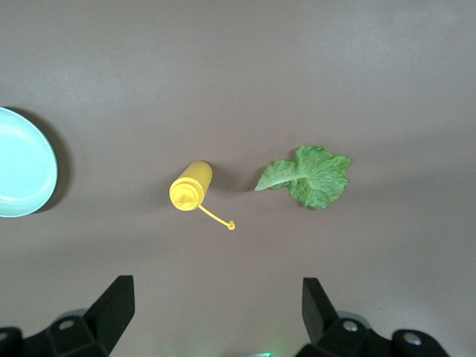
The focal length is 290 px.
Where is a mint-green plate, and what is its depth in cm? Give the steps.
Location: (28, 167)
Edges: (29, 121), (29, 213)
Apparent span = 213 - 121 = 92 px
Actual span ≈ 16.8 cm
Distance from the camera = focal length × actual span / apparent span = 290 × 16.8 / 92 = 53.0 cm
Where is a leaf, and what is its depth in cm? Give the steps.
Location: (314, 180)
Edges: (273, 163), (344, 186)
Apparent span = √((344 - 273)² + (186 - 163)²) = 75 px
Actual span ≈ 13.9 cm
Distance from the camera = focal length × actual span / apparent span = 290 × 13.9 / 75 = 53.7 cm
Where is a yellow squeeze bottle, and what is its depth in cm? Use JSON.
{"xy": [189, 189], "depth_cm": 38.0}
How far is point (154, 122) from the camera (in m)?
0.505
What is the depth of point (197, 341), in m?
0.625
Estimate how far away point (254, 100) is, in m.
0.497
